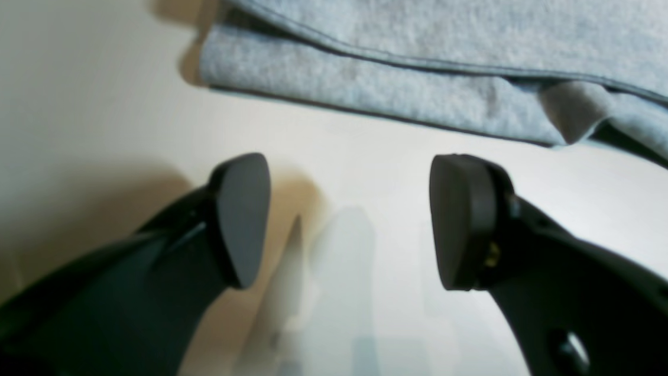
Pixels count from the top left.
Camera distance of the spot seen at 386,93? No need to be exact. About 7in
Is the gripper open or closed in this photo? The gripper is open.
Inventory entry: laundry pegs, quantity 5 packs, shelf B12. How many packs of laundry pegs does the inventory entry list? The entry lists 5 packs of laundry pegs.
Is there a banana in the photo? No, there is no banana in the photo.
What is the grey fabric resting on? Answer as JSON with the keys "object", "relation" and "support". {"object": "grey fabric", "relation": "on", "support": "white surface"}
what depth is point 469,54 at
No need to be exact. About 7in
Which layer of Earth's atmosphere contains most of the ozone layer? Most of the ozone layer is in the stratosphere.
